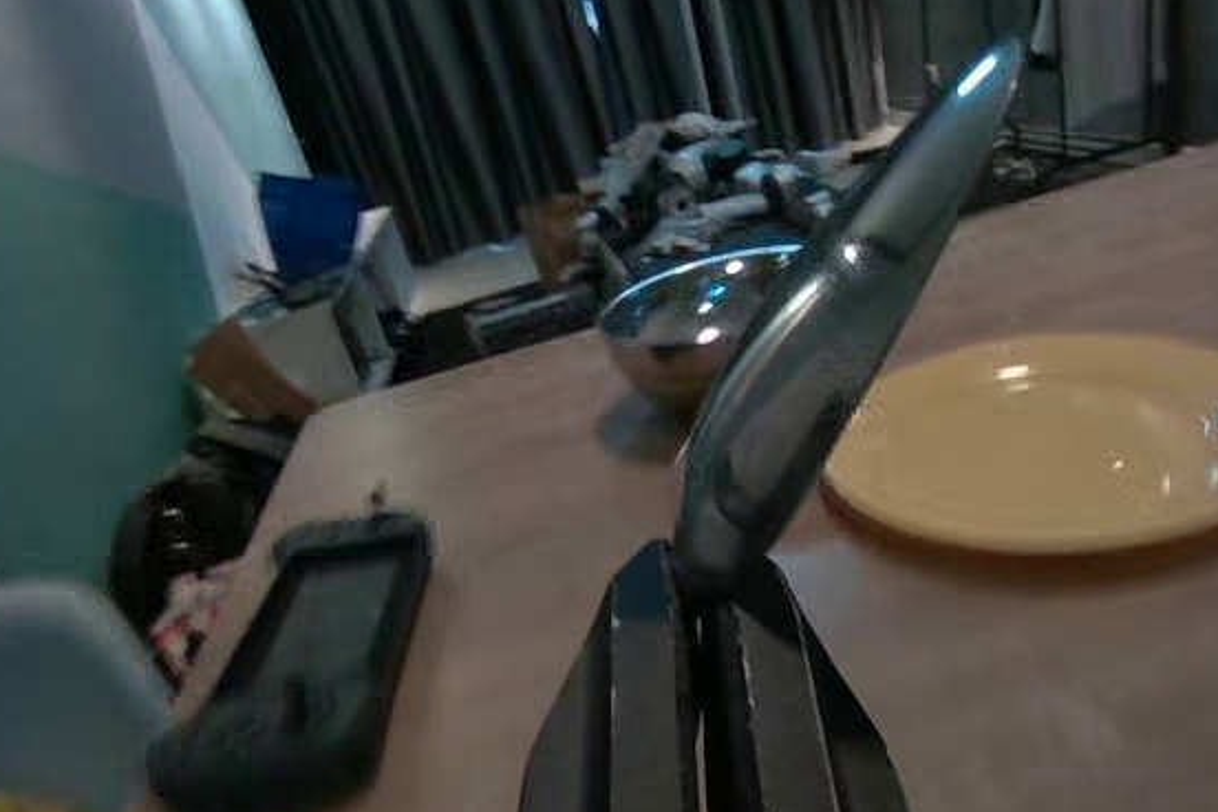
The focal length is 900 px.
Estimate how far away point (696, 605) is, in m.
0.09
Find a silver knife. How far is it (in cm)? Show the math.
Location: (839, 318)
Edge pixels: (782, 275), (895, 339)
Span in the image = sqrt((895 - 782)^2 + (339 - 275)^2) = 130 px
Real span: about 1.3 cm
Distance from the camera = focal length * real span / span in the image = 900 * 1.3 / 130 = 9.0 cm
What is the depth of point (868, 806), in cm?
6.7
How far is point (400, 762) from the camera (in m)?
0.36
